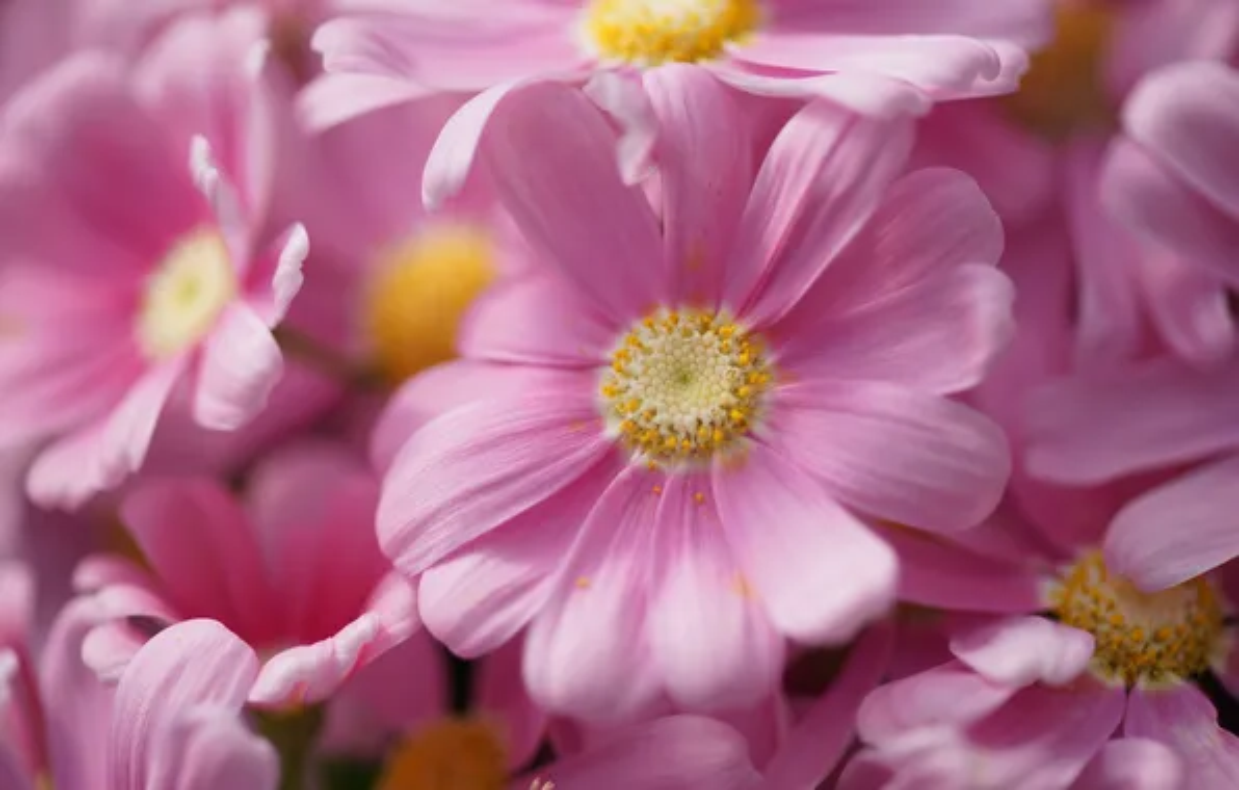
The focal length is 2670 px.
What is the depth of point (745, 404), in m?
0.176
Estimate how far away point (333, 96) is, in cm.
18.3
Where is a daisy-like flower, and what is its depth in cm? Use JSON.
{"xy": [699, 398], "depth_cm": 17.8}
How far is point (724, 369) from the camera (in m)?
0.177
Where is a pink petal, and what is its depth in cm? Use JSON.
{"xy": [601, 612], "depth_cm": 16.2}
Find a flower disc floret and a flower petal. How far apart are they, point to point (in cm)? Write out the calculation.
Flower disc floret: pixel (1140, 622), depth ≈ 17.7 cm
Flower petal: pixel (803, 549), depth ≈ 16.4 cm
Offset across the image ≈ 2.4 cm
Depth offset = 17.7 - 16.4 = 1.3 cm
Distance = sqrt(offset across the image^2 + depth offset^2) = sqrt(2.4^2 + 1.3^2) = 2.7 cm
